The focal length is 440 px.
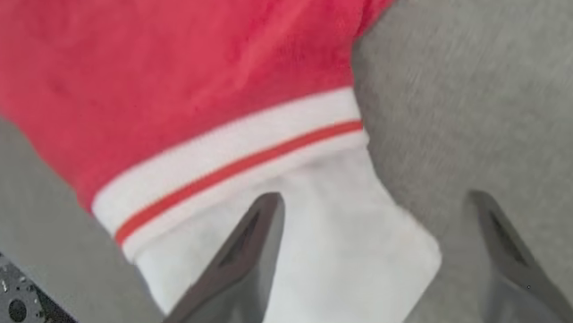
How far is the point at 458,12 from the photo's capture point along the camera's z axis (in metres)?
0.12

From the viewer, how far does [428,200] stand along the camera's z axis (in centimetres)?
13.3

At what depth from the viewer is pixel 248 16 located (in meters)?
0.14

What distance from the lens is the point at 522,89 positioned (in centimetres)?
11.7

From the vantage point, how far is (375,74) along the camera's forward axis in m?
0.14

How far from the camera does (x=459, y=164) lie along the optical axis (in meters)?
0.13

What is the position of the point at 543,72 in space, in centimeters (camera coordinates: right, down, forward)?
(7.3, -2.5, 11.4)

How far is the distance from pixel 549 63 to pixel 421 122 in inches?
1.59

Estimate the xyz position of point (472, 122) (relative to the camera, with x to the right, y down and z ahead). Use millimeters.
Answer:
(55, -11, 124)

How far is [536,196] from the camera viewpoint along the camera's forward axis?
11.9cm

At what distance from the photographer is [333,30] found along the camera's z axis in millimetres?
129

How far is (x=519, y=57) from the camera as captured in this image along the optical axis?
4.60 inches

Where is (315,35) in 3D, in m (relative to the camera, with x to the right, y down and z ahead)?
(0.009, -0.037, 0.128)
